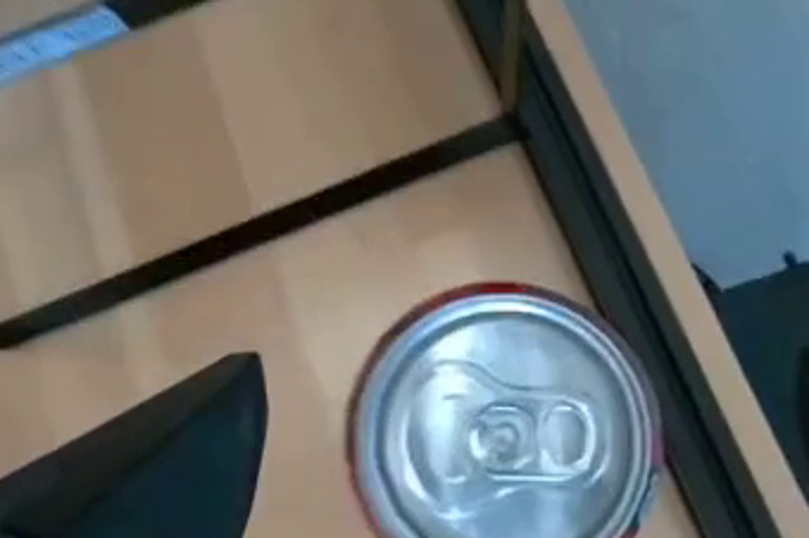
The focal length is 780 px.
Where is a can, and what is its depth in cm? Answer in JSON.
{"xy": [500, 446], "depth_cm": 14.2}
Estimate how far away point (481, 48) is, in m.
0.289
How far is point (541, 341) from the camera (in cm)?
14.7
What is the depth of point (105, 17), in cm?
14.6
